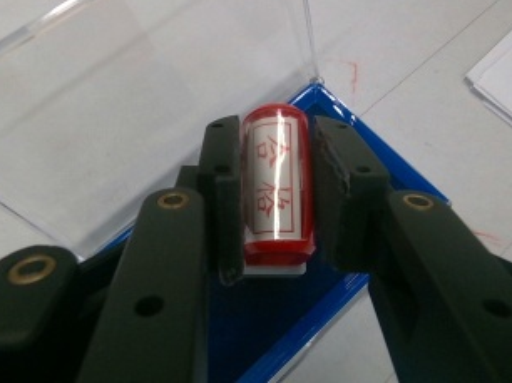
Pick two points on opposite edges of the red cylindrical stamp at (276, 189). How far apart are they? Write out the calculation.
True size ≈ 5.0 cm
Opposite edges: (274, 104), (279, 271)
Apparent size = √((279 - 274)² + (271 - 104)²) = 167 px
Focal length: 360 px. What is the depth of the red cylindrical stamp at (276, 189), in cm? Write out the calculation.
Depth = focal length × true size / apparent size = 360 × 5.0 / 167 = 10.8 cm
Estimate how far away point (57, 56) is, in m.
0.205
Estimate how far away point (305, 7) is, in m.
0.214
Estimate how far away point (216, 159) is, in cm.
9.0
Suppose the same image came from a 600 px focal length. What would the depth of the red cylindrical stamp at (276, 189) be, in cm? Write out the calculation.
Depth = focal length × true size / apparent size = 600 × 5.0 / 167 = 18.0 cm
